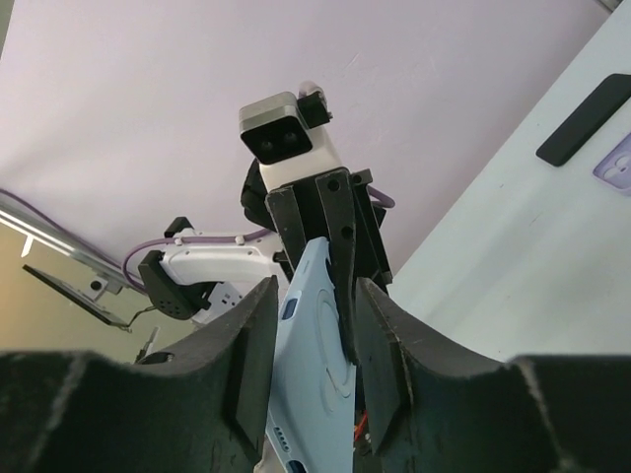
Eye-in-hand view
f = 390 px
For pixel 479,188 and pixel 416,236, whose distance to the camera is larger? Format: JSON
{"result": "pixel 416,236"}

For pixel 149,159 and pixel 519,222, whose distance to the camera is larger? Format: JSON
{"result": "pixel 149,159"}

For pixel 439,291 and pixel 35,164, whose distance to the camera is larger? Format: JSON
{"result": "pixel 35,164"}

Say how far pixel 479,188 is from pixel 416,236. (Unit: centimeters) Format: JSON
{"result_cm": 18.6}

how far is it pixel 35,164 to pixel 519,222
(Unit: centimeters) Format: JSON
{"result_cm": 96.6}

